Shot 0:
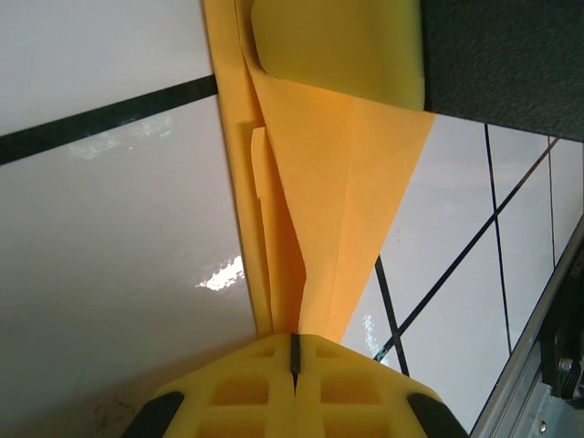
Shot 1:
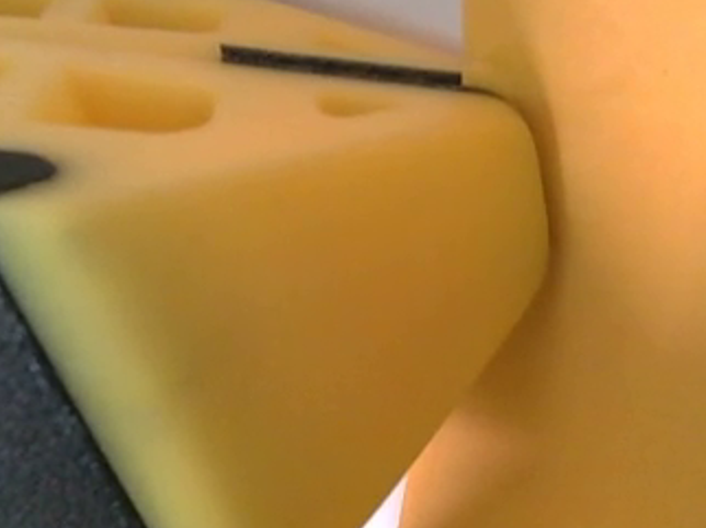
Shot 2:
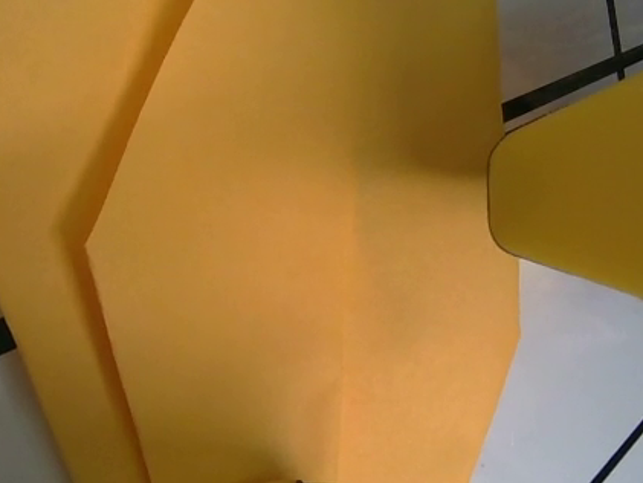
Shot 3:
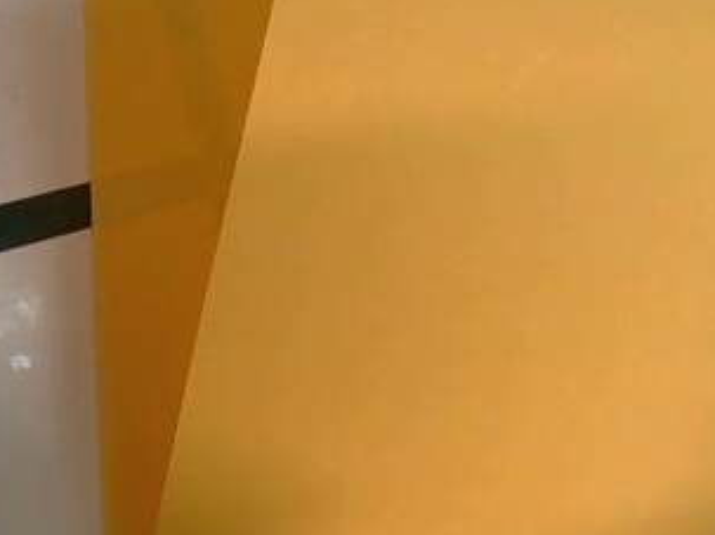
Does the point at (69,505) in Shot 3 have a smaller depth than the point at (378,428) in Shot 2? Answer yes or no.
yes

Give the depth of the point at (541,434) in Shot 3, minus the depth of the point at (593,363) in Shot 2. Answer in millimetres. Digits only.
-43

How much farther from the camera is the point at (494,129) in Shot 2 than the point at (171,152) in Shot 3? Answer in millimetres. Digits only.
36

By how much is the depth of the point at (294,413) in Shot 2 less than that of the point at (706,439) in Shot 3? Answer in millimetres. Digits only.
41

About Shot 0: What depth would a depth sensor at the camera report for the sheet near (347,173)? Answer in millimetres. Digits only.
104

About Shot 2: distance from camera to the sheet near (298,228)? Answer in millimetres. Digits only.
93

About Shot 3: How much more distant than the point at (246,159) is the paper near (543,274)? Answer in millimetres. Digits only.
23

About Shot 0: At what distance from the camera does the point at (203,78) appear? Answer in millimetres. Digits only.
75

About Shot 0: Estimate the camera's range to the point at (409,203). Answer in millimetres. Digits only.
132

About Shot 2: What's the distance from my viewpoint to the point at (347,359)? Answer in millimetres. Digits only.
98

